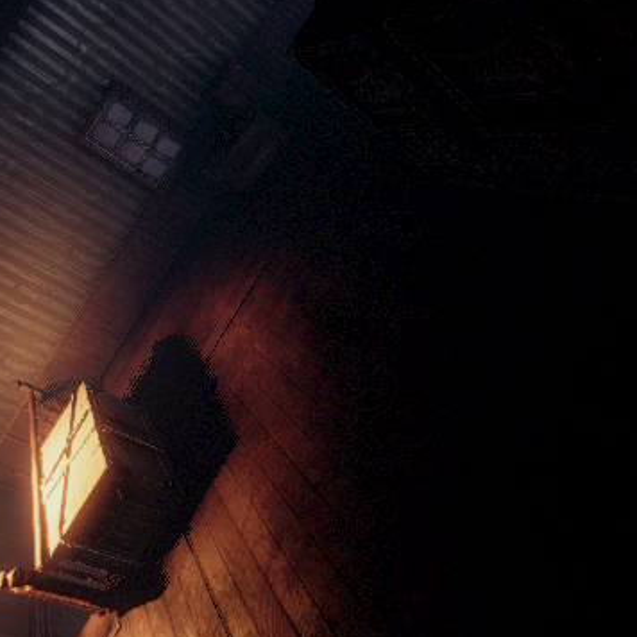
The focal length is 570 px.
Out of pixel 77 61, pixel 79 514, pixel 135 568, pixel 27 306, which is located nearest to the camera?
pixel 79 514

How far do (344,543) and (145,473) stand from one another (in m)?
2.52

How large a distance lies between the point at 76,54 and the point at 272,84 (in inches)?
124

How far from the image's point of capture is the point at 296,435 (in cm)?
488

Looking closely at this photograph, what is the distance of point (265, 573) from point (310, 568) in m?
0.49

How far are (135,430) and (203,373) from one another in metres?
1.01

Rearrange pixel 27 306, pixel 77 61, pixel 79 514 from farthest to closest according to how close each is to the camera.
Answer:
pixel 27 306 > pixel 77 61 > pixel 79 514

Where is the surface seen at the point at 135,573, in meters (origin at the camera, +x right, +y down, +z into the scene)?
(-1.83, 2.50, 5.67)

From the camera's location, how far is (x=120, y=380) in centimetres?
852

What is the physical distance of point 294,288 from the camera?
6.01 m

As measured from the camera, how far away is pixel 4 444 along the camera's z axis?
8865mm

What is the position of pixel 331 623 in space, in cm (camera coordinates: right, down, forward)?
(6, 189, 376)

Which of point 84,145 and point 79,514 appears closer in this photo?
point 79,514

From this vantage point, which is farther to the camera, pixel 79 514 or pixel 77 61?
pixel 77 61

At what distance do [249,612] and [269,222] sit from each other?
14.6 ft

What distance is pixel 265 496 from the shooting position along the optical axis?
4.81 meters

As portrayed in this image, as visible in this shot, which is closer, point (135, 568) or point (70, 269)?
point (135, 568)

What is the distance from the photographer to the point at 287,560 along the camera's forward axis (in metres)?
4.30

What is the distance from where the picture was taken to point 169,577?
17.3 ft

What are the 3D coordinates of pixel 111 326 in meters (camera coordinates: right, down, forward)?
(-3.43, 0.13, 9.14)

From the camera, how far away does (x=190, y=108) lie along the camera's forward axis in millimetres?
8766

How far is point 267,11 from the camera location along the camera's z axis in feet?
29.2

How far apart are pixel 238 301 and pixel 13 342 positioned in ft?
13.9
